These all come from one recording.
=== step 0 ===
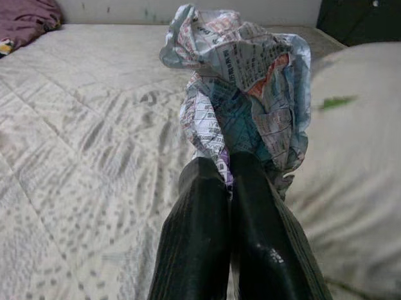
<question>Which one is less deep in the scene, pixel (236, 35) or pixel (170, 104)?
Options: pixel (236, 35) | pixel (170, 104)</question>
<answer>pixel (236, 35)</answer>
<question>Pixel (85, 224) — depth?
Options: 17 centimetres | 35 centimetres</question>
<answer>35 centimetres</answer>
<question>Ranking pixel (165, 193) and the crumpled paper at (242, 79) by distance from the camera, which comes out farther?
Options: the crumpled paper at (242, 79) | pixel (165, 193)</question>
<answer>pixel (165, 193)</answer>
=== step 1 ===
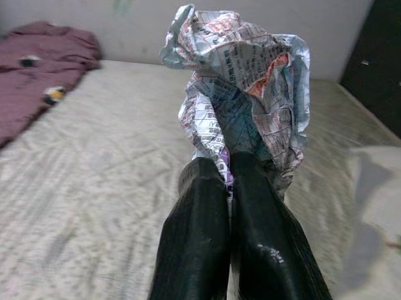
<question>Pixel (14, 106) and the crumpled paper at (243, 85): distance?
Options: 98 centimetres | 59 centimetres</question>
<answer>98 centimetres</answer>
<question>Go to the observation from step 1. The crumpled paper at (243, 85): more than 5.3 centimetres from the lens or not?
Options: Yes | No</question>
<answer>Yes</answer>
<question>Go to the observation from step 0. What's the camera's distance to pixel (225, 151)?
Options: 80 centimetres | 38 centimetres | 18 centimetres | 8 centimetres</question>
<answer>8 centimetres</answer>
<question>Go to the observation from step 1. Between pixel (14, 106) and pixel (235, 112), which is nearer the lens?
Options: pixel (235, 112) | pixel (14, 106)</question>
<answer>pixel (235, 112)</answer>
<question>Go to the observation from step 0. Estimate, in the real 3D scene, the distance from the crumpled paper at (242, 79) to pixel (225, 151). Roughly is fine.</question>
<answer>3 centimetres</answer>
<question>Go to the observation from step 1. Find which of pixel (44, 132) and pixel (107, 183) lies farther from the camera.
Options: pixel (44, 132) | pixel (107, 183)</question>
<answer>pixel (44, 132)</answer>
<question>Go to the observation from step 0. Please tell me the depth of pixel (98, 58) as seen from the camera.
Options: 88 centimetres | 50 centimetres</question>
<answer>88 centimetres</answer>
